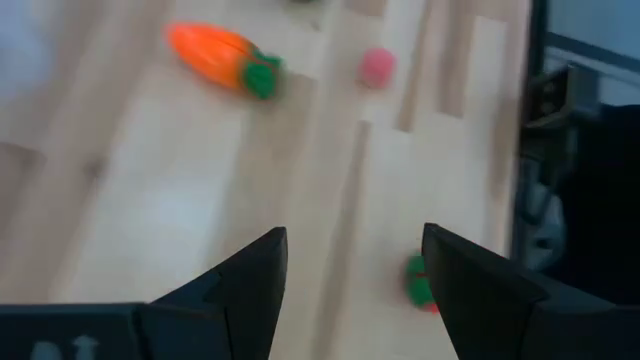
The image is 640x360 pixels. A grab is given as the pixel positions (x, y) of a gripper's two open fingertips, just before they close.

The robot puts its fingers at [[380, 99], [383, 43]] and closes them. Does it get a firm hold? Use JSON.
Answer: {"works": true}

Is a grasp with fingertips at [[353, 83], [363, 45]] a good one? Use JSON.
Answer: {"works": false, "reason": "slips"}

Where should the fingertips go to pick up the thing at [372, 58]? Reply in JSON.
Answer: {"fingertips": [[347, 84], [404, 58]]}

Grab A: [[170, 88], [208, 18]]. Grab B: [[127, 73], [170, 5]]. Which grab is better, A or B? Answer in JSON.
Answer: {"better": "A", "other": "misses"}

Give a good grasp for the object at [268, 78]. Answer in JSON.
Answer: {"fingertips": [[206, 111], [237, 23]]}

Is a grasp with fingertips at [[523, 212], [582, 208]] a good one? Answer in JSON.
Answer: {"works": false, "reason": "slips"}

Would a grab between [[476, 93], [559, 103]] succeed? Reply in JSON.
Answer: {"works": false, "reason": "finger_hits_object"}

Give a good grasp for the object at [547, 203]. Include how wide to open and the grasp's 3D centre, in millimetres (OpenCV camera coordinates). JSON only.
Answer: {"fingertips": [[518, 128], [599, 135]], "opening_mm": 74, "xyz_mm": [192, -42, 261]}

